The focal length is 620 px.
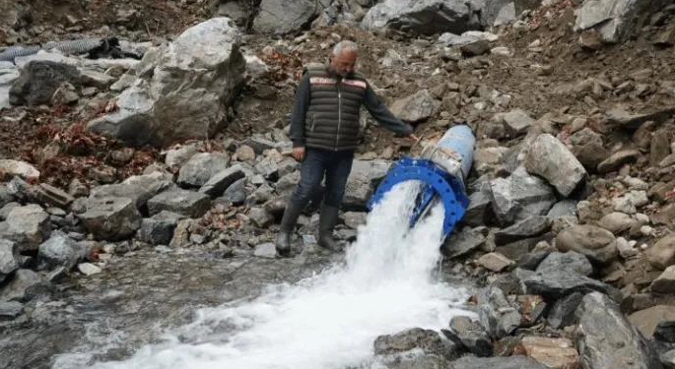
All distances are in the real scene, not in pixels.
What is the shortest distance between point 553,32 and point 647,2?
5.70 ft

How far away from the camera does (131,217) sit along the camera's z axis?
6844 mm

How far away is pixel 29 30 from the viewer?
49.2ft

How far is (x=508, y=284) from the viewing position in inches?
220

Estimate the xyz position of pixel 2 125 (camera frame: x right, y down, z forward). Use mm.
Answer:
(-4902, -865, 9078)

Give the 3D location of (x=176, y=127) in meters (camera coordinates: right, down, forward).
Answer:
(-2.32, -0.83, 8.94)

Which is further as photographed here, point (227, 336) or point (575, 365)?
point (227, 336)

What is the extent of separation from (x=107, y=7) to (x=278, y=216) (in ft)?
39.4

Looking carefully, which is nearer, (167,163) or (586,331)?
(586,331)

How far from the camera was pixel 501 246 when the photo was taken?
6343 mm

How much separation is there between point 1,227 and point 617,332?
563 cm

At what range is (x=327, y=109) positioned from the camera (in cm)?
610

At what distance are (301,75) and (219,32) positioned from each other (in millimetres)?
1675

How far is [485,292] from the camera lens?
17.4ft

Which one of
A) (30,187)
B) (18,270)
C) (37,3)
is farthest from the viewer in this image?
(37,3)

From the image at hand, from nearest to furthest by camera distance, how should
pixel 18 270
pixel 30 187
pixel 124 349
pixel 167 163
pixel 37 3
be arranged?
pixel 124 349 → pixel 18 270 → pixel 30 187 → pixel 167 163 → pixel 37 3

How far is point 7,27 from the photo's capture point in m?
14.5

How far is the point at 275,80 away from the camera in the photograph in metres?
10.3

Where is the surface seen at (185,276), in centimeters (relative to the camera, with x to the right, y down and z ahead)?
(-149, 91, 606)

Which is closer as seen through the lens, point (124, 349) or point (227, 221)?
point (124, 349)

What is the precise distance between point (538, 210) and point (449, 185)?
1.01 metres

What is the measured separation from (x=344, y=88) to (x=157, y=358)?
309 centimetres

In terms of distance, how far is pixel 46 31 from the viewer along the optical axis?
15.2 m
